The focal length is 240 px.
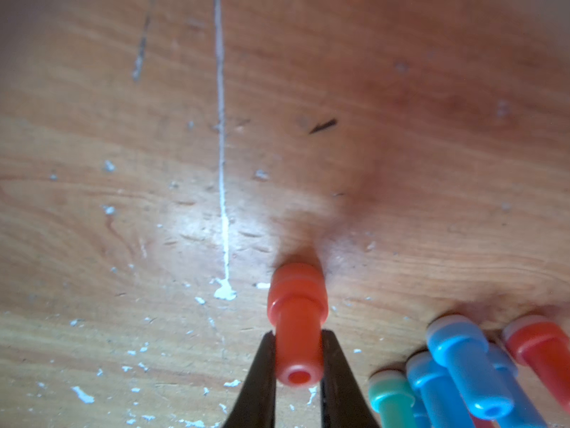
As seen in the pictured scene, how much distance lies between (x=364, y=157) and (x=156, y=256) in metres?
0.096

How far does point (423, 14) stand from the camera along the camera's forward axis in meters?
0.064

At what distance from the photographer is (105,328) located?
0.136m

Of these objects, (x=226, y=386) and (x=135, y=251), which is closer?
(x=135, y=251)

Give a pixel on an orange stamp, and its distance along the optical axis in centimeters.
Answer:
[297,314], 9.0 centimeters

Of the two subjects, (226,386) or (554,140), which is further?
(226,386)

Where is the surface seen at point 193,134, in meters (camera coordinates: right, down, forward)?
(-0.031, -0.025, 0.083)

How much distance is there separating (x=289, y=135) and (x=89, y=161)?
0.238ft

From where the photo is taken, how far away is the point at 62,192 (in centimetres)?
9.7

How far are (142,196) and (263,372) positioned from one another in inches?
2.89

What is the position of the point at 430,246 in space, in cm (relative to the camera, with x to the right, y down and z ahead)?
(6.3, 1.3, 10.0)

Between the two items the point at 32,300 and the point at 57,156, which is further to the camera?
the point at 32,300

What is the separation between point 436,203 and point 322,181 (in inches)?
1.82

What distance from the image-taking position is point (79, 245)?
109mm

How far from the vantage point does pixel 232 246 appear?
0.105 m

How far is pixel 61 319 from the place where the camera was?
13.4 centimetres

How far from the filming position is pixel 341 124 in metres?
0.079

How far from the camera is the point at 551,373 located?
4.10 inches
